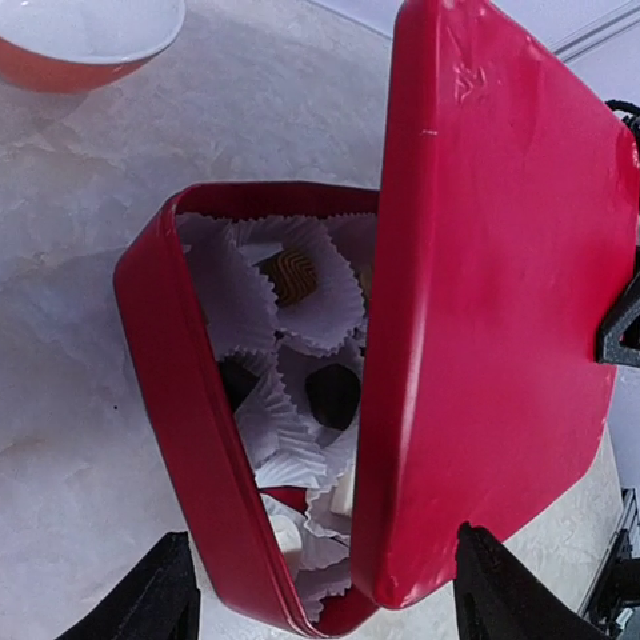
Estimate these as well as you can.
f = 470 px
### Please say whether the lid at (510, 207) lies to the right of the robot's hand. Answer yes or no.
yes

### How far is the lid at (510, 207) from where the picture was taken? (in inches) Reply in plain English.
I'd say 5 inches.

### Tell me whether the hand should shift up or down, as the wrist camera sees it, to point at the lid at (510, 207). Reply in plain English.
In the picture, up.

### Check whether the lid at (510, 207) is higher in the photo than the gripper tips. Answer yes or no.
Yes.

